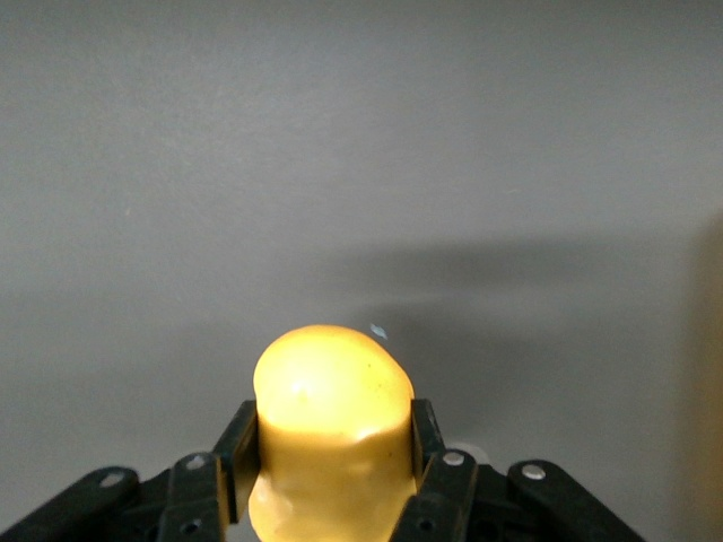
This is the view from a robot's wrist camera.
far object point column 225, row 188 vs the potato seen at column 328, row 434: Point column 225, row 188
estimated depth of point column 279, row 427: 0.145 m
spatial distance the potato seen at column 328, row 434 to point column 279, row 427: 0.017 m
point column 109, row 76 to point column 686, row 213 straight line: 0.359 m
